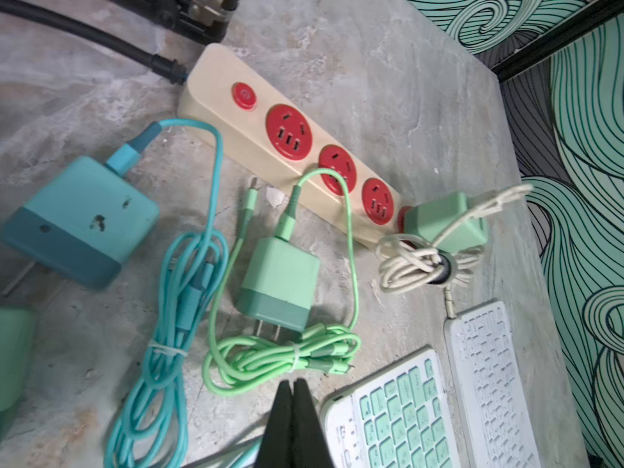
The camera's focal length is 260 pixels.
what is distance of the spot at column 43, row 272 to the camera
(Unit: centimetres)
11.1 cm
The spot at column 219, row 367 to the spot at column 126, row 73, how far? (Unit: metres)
0.170 m
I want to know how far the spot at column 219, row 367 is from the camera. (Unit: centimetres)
13.1 cm
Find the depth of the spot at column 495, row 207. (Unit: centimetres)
18.3 cm
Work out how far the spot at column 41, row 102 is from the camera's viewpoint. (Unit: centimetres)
12.4 cm
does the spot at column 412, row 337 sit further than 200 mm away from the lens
yep
